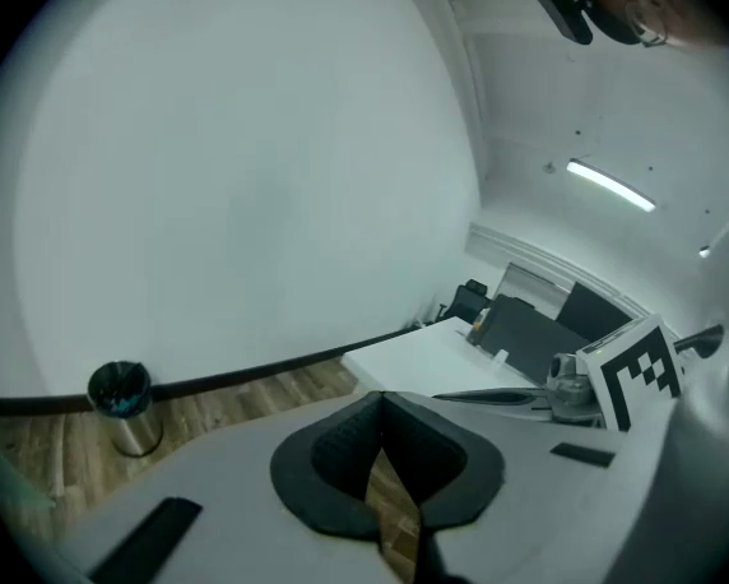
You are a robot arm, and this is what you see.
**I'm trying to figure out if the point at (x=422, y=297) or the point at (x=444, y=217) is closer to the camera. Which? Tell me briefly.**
Closer: the point at (x=444, y=217)

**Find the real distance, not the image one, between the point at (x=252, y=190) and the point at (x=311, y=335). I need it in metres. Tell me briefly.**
Somewhere around 0.93 m.

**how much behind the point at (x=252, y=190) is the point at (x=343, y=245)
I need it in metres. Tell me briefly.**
Roughly 0.49 m farther from the camera.

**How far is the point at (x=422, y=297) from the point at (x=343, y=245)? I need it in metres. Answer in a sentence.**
I'd say 1.70 m.

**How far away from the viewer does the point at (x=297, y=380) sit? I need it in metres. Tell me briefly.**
Looks like 1.18 m.

